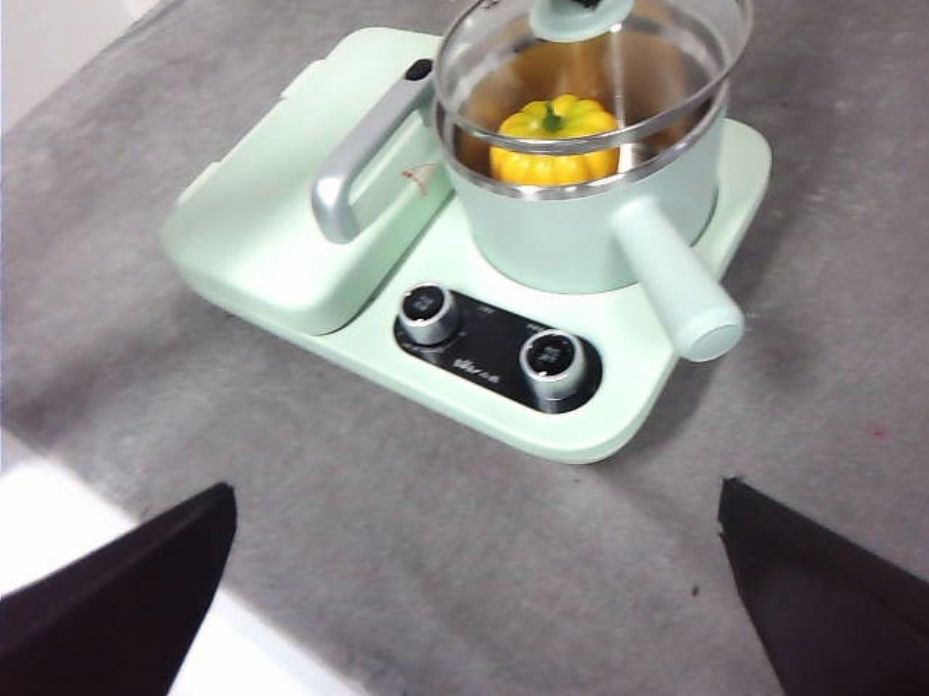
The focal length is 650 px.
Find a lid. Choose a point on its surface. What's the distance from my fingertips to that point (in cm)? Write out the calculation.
Where the fingertips would meet: pixel (481, 503), depth ≈ 12.3 cm
Lid: pixel (649, 58), depth ≈ 36.6 cm
Ahead = object depth - fingertip depth = 36.6 - 12.3 = 24.3 cm
Right of the fingertips ≈ 9.6 cm
Down from the fingertips ≈ -19.0 cm
Total distance = √(ahead² + right² + down²) = √(24.3² + 9.6² + (-19.0)²) = 32.3 cm
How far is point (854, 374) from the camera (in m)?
0.374
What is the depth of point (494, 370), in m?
0.364
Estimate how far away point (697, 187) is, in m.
0.347
